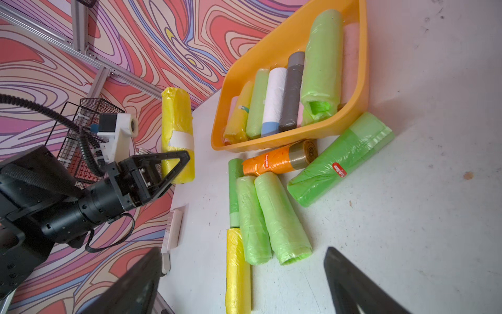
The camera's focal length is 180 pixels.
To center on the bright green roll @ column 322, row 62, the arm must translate right.
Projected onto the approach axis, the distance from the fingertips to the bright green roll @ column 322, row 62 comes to 209 millimeters.
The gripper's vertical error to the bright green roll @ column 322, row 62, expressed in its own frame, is 88 millimeters up.
